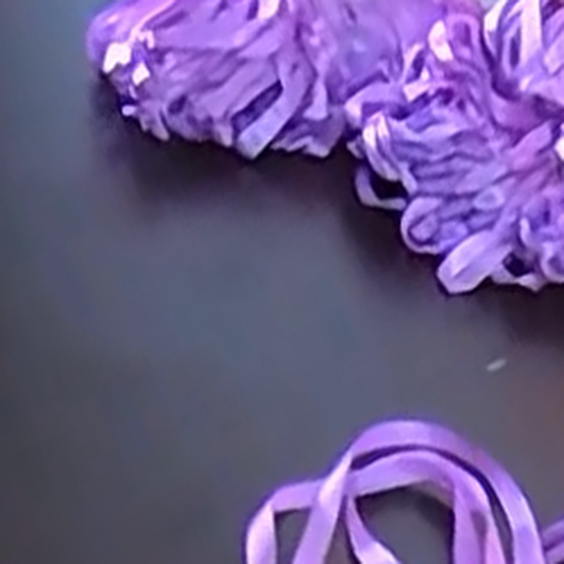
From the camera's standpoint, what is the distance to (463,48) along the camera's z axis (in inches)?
26.24

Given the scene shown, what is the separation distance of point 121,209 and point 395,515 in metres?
0.262

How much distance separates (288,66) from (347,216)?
80 mm

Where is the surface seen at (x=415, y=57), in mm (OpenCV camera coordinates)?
(64, -107, 660)

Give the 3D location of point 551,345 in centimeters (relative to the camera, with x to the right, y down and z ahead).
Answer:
(12.8, 3.0, 65.1)

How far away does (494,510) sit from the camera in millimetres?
489

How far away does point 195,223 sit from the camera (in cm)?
69.4

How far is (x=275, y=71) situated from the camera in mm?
692

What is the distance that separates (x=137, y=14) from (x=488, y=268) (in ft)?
0.747

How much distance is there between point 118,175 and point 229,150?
0.062 metres

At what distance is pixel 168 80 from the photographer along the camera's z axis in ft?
2.238

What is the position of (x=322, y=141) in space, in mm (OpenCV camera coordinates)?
(21, -70, 695)

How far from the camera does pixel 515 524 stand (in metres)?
0.484

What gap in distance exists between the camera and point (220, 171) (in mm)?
689

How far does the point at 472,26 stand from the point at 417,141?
0.246ft

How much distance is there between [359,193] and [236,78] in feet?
0.283

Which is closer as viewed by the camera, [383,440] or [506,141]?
[383,440]

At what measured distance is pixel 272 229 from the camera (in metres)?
0.690

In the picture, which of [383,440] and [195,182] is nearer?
[383,440]

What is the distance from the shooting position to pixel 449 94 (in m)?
0.651
